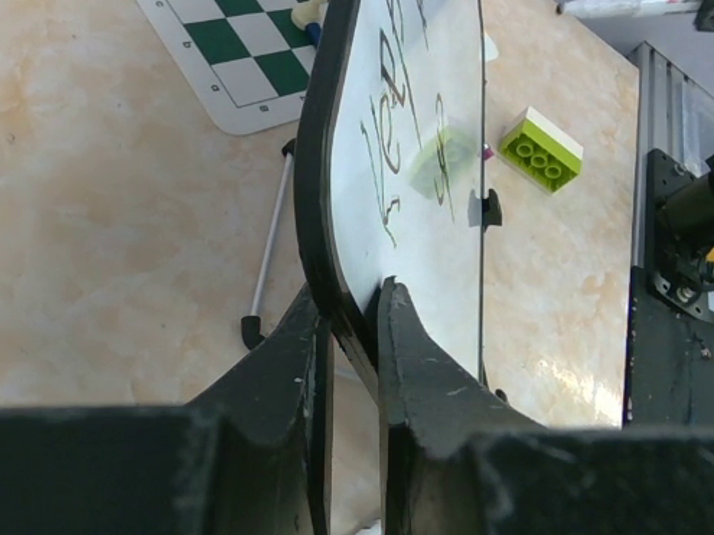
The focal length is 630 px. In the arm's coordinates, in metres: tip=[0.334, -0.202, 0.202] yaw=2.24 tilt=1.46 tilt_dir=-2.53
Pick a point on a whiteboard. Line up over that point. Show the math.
Whiteboard: pixel (387, 186)
Where the gripper would land: (353, 300)
Gap right in the picture ≈ 0.002 m
Gap up in the picture ≈ 0.025 m
Picture right, in the arm's axes = (cos(yaw), sin(yaw)) = (cos(2.24), sin(2.24)) = (-0.620, 0.784)
Picture up, in the arm's axes = (-sin(yaw), cos(yaw)) = (-0.784, -0.620)
Move = gap right · picture right + gap up · picture up = 0.002 · (-0.620, 0.784) + 0.025 · (-0.784, -0.620) = (-0.021, -0.014) m
Target = tip + move = (0.334, -0.202) + (-0.021, -0.014) = (0.313, -0.216) m
Length of the move = √((-0.021)² + (-0.014)²) = 0.025 m
Lined up to begin with (within 0.02 m)? 0.025 ≥ 0.02, so no
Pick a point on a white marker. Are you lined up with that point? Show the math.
White marker: pixel (659, 2)
Where the gripper would land: (353, 300)
Gap right in the picture ≈ 0.112 m
Gap up in the picture ≈ 0.132 m
Picture right, in the arm's axes = (cos(yaw), sin(yaw)) = (cos(2.24), sin(2.24)) = (-0.620, 0.784)
Picture up, in the arm's axes = (-sin(yaw), cos(yaw)) = (-0.784, -0.620)
Move = gap right · picture right + gap up · picture up = 0.112 · (-0.620, 0.784) + 0.132 · (-0.784, -0.620) = (-0.173, 0.006) m
Target = tip + move = (0.334, -0.202) + (-0.173, 0.006) = (0.161, -0.196) m
Length of the move = √((-0.173)² + 0.006²) = 0.173 m
Lined up (within 0.02 m)? 0.173 ≥ 0.02, so no
